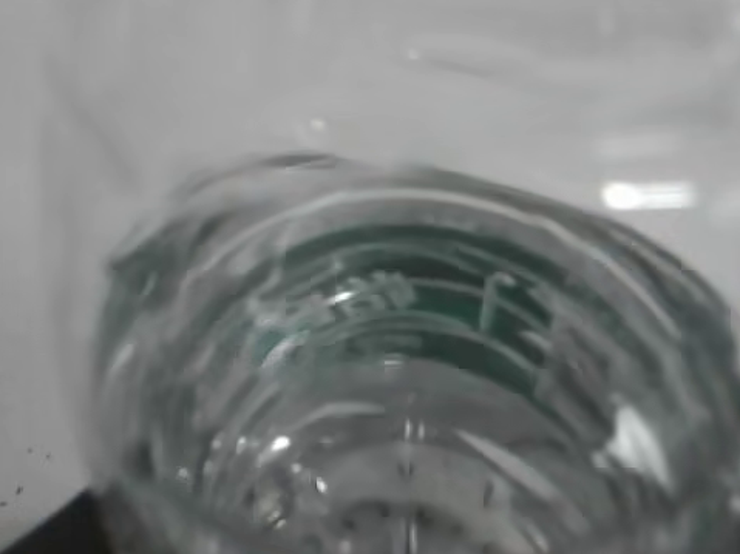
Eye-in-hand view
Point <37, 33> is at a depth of 12.3 inches.
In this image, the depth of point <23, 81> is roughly 11.2 inches.
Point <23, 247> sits 8.7 inches from the camera.
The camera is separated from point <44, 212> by 9.3 inches.
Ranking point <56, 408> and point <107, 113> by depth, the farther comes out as point <107, 113>.
